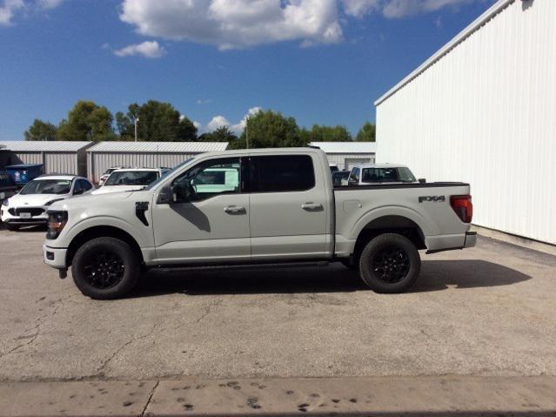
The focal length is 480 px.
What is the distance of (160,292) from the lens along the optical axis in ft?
22.7

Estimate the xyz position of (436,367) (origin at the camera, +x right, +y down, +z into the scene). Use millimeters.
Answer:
(1413, 1420, 4249)

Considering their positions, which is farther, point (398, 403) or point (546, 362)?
point (546, 362)

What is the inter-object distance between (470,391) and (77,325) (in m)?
4.18

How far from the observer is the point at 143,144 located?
4257 centimetres

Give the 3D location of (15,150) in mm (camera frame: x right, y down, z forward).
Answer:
(-22955, -5094, 41646)

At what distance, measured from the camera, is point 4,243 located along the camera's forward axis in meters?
11.5

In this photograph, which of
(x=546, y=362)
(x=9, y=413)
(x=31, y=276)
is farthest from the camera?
(x=31, y=276)

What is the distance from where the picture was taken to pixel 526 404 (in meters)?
3.58

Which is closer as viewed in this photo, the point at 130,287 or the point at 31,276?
the point at 130,287

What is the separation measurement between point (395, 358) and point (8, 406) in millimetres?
3257

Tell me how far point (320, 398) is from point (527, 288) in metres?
4.73

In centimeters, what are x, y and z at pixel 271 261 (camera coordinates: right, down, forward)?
(-8, 72, 650)

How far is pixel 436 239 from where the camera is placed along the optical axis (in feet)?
21.9

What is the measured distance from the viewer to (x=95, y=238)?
6.35 metres

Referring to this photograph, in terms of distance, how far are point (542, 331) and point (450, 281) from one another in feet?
7.51

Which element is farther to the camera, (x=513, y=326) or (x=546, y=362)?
(x=513, y=326)

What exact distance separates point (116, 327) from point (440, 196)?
15.0 feet

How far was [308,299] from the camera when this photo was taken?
6.43m

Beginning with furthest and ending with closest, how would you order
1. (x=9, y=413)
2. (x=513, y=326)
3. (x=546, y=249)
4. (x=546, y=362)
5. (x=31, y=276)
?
(x=546, y=249), (x=31, y=276), (x=513, y=326), (x=546, y=362), (x=9, y=413)

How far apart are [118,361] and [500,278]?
6051 mm

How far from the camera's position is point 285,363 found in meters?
4.36

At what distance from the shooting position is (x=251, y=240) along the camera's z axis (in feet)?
21.0
